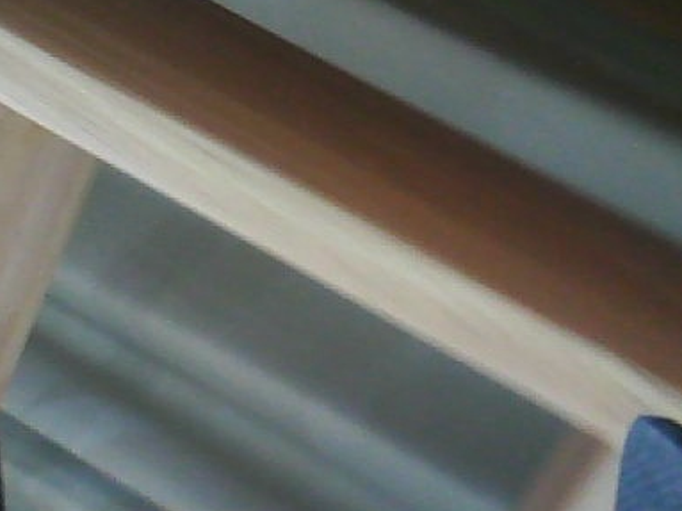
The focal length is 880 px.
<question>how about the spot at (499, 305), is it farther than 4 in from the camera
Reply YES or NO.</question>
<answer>YES.</answer>
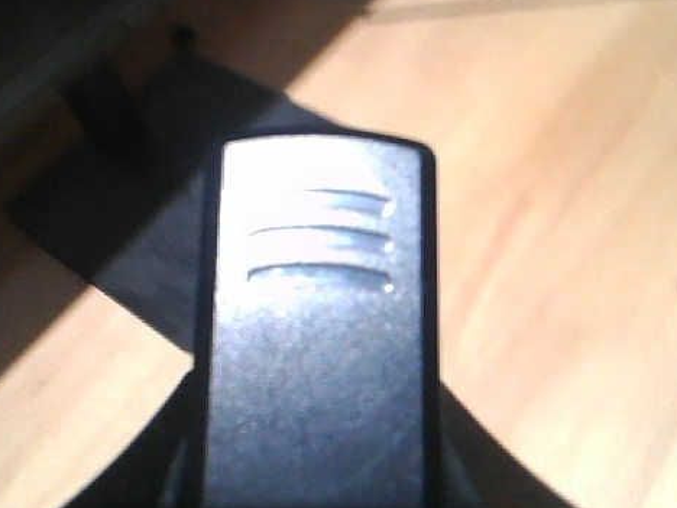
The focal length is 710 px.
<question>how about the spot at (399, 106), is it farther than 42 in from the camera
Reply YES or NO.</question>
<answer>NO.</answer>
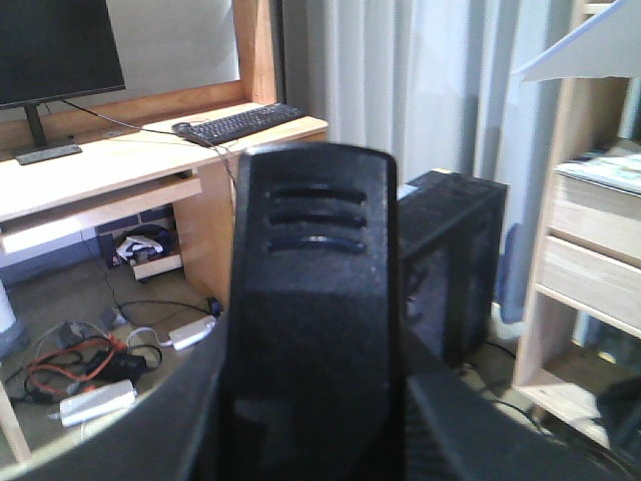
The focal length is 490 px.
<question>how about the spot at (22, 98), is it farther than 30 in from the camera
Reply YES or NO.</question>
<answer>YES.</answer>
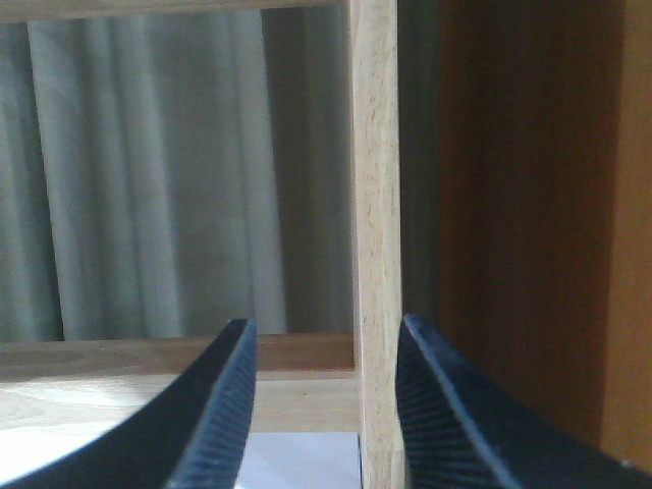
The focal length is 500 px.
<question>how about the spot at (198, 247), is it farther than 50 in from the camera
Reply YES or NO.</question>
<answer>NO.</answer>
